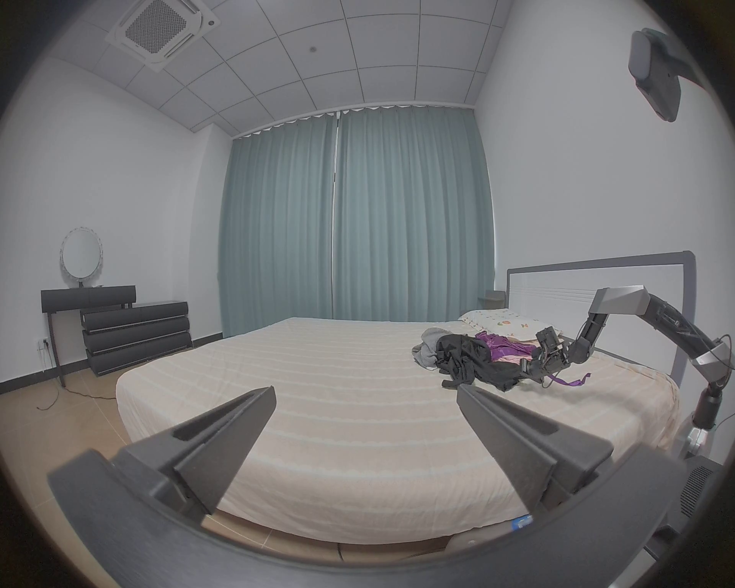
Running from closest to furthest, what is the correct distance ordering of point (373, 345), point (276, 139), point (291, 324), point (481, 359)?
point (481, 359) < point (373, 345) < point (291, 324) < point (276, 139)

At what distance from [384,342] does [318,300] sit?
117.4cm

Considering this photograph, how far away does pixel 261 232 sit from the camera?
2.12 meters

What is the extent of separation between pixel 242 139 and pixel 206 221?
1.35 meters

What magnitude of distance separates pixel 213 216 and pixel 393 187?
2.27 m

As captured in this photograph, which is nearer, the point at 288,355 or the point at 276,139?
the point at 288,355

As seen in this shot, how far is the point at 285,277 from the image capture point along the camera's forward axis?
2.11 meters

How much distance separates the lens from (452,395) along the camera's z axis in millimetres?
515

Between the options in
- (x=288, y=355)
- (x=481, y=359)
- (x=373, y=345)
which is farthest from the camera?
(x=373, y=345)

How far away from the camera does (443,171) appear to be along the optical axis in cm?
180.1

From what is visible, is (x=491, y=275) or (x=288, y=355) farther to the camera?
(x=491, y=275)

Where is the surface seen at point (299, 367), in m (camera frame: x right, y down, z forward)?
(-0.258, 0.281, 0.708)

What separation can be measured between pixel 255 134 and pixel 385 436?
3437 mm

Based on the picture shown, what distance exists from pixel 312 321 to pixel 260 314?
3.288 feet

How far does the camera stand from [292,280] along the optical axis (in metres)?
2.10

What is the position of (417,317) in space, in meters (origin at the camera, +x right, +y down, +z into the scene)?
(0.505, 0.240, 1.949)

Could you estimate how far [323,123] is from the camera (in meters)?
1.93

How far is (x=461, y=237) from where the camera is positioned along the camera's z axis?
6.038 ft

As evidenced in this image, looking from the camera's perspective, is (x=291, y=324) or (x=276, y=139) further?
(x=276, y=139)

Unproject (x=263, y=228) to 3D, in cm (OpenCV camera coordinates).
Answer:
(-121.6, -77.0, 211.2)

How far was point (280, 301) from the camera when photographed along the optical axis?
214.1 cm

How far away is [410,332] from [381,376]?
0.68 meters

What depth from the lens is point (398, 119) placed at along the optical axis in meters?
1.81
